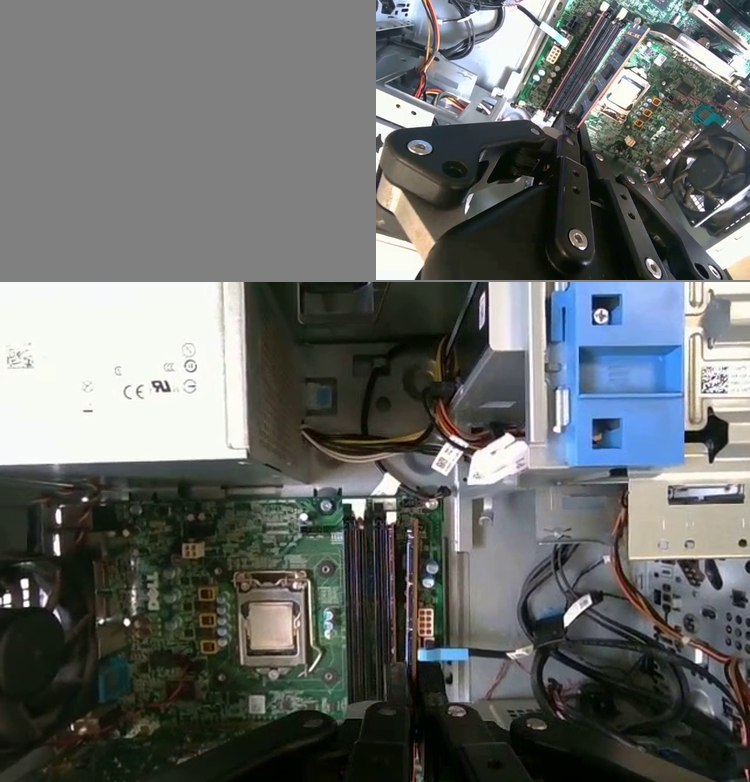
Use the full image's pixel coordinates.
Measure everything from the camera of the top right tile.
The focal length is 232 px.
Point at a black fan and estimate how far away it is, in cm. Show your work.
Location: (711, 175)
Endpoints: (675, 195), (744, 144)
Size in the image = √((744 - 675)² + (195 - 144)²) = 86 px
Actual size ≈ 9.1 cm
Distance = focal length · actual size / size in the image = 232 · 9.1 / 86 = 24.5 cm
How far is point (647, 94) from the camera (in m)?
0.31
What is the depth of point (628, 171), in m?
0.37
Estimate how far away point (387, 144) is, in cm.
6.5
